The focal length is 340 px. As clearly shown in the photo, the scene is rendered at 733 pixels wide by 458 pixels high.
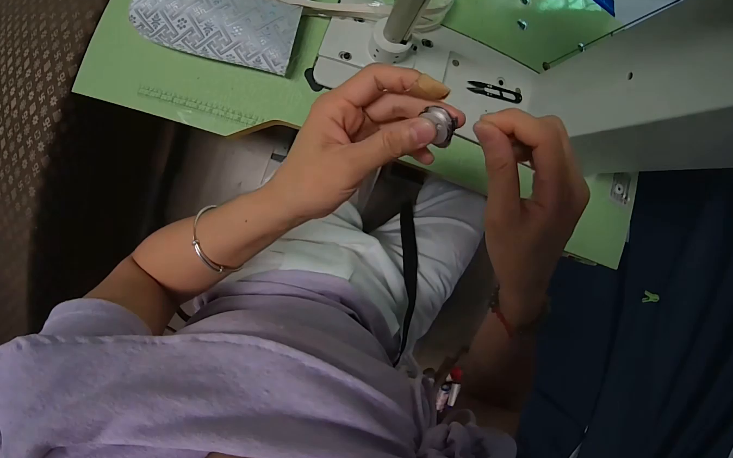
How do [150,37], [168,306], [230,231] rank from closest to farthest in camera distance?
[230,231] → [168,306] → [150,37]

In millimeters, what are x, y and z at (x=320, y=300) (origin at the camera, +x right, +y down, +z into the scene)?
(-52, 84, 383)

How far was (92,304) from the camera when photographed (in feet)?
0.63

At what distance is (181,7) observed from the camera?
1.113ft

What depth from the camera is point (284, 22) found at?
16.07 inches

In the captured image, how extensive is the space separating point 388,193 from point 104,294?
1.10 metres

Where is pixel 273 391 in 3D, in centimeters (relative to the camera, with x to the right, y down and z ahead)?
(-5.5, 10.4, 18.7)

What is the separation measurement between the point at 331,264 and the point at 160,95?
15.69 inches

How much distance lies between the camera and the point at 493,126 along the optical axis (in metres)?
0.17

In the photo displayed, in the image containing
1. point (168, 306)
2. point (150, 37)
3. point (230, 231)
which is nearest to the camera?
point (230, 231)

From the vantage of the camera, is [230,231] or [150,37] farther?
[150,37]

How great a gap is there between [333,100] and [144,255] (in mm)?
250

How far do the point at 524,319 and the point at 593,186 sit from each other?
508mm

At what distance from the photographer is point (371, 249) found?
19.23 inches

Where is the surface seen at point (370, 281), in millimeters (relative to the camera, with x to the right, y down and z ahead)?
(6, 70, 442)

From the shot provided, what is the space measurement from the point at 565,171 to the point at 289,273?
323 millimetres

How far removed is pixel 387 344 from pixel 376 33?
42.8 centimetres

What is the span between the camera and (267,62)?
0.42m

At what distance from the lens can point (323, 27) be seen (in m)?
0.46

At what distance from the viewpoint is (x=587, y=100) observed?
1.213 feet

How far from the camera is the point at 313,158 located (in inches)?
8.04
